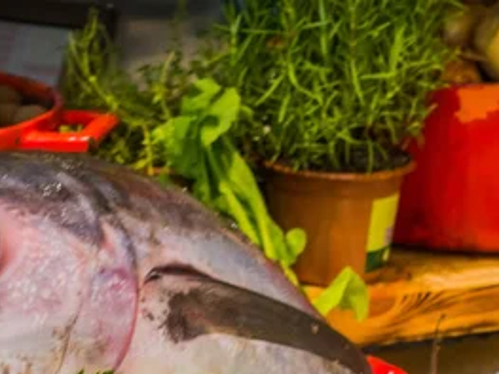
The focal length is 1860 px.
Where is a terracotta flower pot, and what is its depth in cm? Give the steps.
Location: (336, 217)
Edges: (268, 204), (393, 228)
Size in pixels = √((393 - 268)² + (228 - 204)²) = 127 px
Actual size ≈ 10.3 cm
Distance from the camera = focal length · actual size / size in pixels = 1860 · 10.3 / 127 = 150.9 cm
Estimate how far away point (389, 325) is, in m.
1.543
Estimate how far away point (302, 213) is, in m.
1.507
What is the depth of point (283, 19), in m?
1.436
